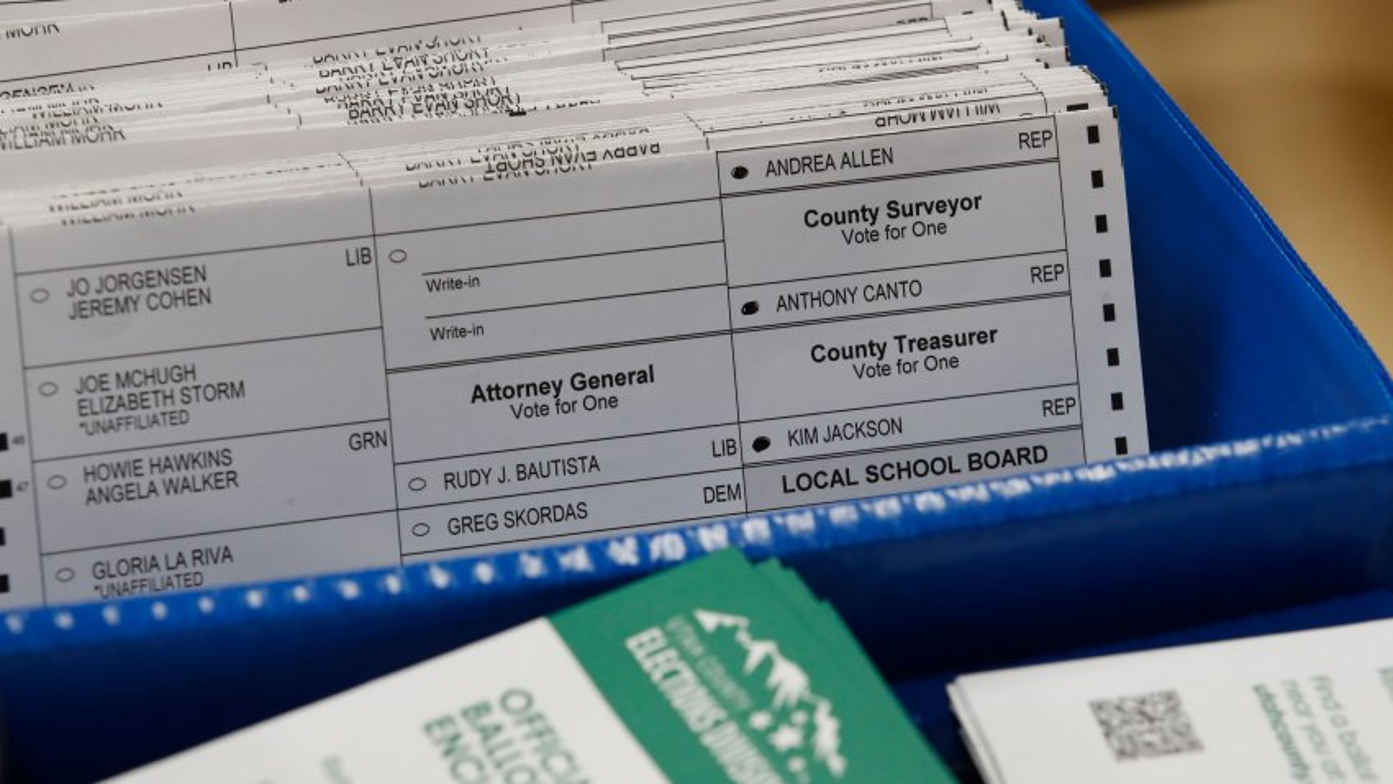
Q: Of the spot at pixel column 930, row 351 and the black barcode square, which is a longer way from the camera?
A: The spot at pixel column 930, row 351.
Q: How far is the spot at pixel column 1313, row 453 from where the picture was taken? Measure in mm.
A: 440 millimeters.
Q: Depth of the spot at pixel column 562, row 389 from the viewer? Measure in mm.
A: 482 millimeters.
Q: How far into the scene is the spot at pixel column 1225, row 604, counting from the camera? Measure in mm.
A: 458 millimeters.
